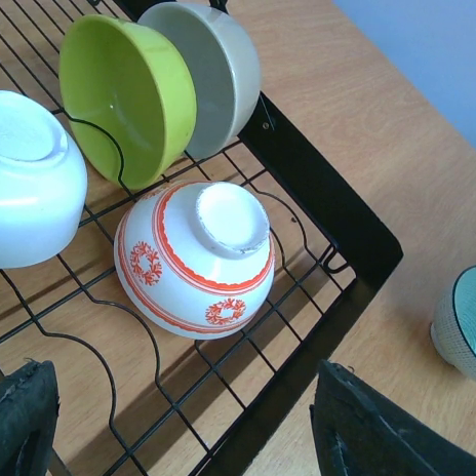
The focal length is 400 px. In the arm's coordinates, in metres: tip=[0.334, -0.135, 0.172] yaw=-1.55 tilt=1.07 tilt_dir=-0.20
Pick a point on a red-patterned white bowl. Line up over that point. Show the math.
Red-patterned white bowl: pixel (194, 251)
Spot straight below the gripper: (72, 448)
Offset right in the picture ≈ 0.040 m
Offset up in the picture ≈ 0.095 m
Picture right, in the arm's axes = (cos(yaw), sin(yaw)) = (cos(-1.55), sin(-1.55)) = (0.021, -1.000)
Picture up, in the arm's axes = (-sin(yaw), cos(yaw)) = (1.000, 0.021)
Move = offset right × picture right + offset up × picture up = 0.040 × (0.021, -1.000) + 0.095 × (1.000, 0.021) = (0.096, -0.038) m
Goal = tip + move = (0.334, -0.135) + (0.096, -0.038) = (0.430, -0.173) m
Length of the move = √(0.096² + (-0.038)²) = 0.103 m
Lined up to begin with (within 0.02 m)? 0.103 ≥ 0.02, so no
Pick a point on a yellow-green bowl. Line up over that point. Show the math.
Yellow-green bowl: pixel (125, 77)
Spot straight below the gripper: (72, 448)
Offset right in the picture ≈ -0.010 m (measured in the arm's xy plane; from this camera angle, the point appears right of the landing spot)
Offset up in the picture ≈ 0.237 m
Picture right, in the arm's axes = (cos(yaw), sin(yaw)) = (cos(-1.55), sin(-1.55)) = (0.021, -1.000)
Picture up, in the arm's axes = (-sin(yaw), cos(yaw)) = (1.000, 0.021)
Move = offset right × picture right + offset up × picture up = -0.010 × (0.021, -1.000) + 0.237 × (1.000, 0.021) = (0.237, 0.015) m
Goal = tip + move = (0.334, -0.135) + (0.237, 0.015) = (0.571, -0.120) m
Length of the move = √(0.237² + 0.015²) = 0.237 m
Lined up to begin with (within 0.02 m)? 0.237 ≥ 0.02, so no
